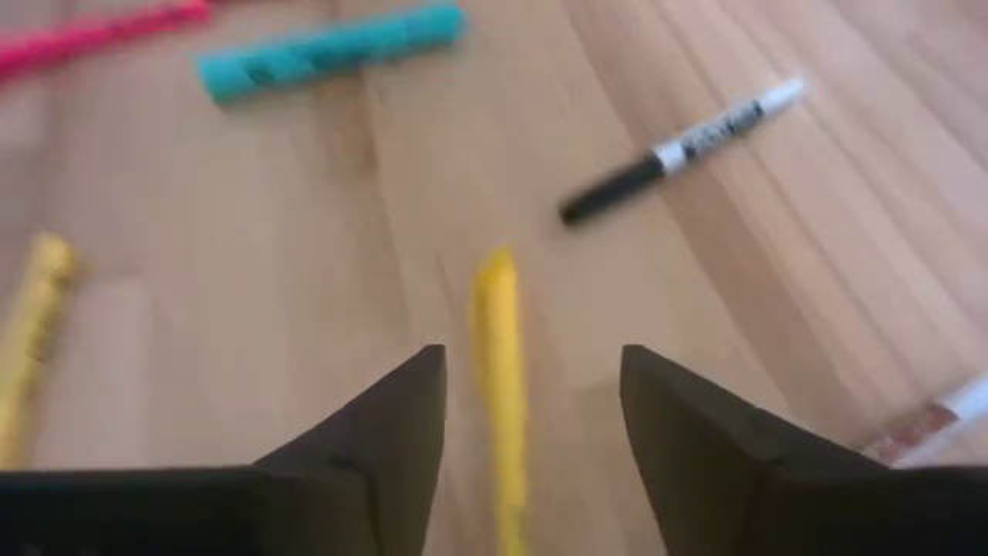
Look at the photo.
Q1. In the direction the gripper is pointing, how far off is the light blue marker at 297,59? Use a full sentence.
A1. To be level with the light blue marker at 297,59, the gripper must still advance 14.4 cm.

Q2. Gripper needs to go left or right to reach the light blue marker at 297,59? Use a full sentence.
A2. The light blue marker at 297,59 is positioned to the gripper's left.

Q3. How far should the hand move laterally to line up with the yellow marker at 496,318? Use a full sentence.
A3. To be in line with the yellow marker at 496,318, the fingertips should slide 0.8 cm left.

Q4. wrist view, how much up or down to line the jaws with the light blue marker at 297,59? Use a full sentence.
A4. Viewed through the wrist-mounted camera, the light blue marker at 297,59 is displaced vertically from the gripper's boresight by 7.0 cm up.

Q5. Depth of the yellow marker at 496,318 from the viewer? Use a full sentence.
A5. Relative to the camera, the yellow marker at 496,318 sits at a depth of 17.7 cm.

